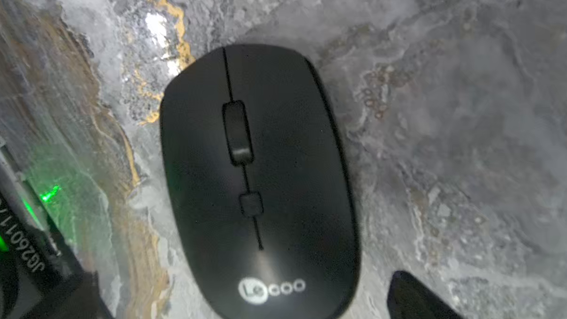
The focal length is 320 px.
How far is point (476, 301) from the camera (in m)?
0.124
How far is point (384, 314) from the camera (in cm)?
13.0
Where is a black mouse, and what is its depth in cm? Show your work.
Pixel: (250, 137)
Endpoints: (173, 209), (346, 172)
Apparent size = sqrt((346 - 173)**2 + (209 - 172)**2) = 177 px
Real size ~ 5.5 cm
Depth = focal length * real size / apparent size = 320 * 5.5 / 177 = 9.9 cm
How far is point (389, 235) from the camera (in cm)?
12.0
